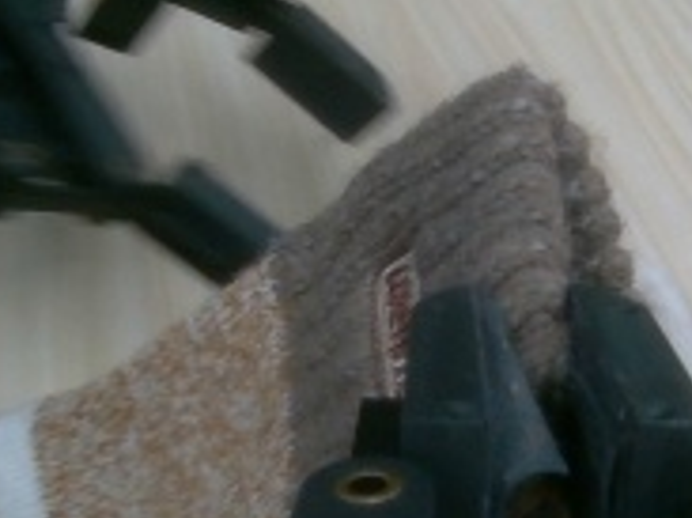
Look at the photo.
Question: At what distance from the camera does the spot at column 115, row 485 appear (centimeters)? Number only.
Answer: 20.7

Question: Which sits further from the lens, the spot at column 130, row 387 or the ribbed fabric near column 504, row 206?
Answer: spot at column 130, row 387

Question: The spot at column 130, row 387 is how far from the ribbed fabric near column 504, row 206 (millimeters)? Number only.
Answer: 131

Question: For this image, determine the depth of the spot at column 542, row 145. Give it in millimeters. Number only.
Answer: 131

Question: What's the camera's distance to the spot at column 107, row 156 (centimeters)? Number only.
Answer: 17.6

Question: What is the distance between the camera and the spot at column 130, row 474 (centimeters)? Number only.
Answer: 20.7

